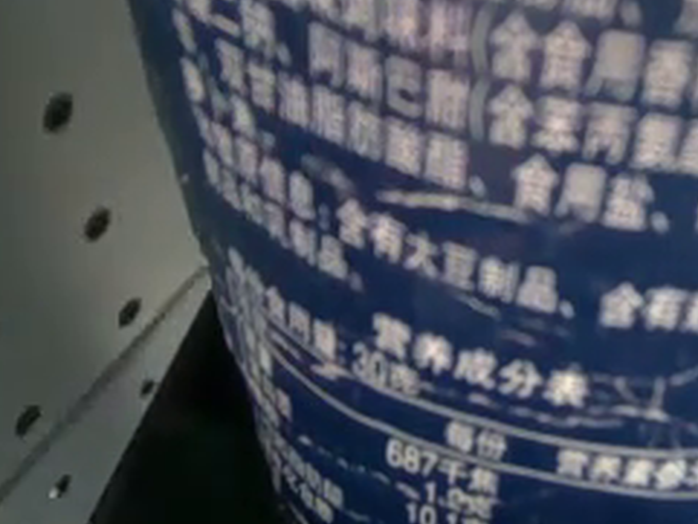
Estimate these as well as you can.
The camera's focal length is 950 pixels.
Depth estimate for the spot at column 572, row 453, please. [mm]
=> Around 56 mm.
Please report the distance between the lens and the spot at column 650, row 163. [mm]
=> The camera is 41 mm from the spot at column 650, row 163.
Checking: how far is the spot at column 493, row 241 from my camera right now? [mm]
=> Depth: 47 mm.
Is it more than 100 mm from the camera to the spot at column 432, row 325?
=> No
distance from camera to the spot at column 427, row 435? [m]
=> 0.059 m or so.
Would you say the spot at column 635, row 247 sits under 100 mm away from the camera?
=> Yes
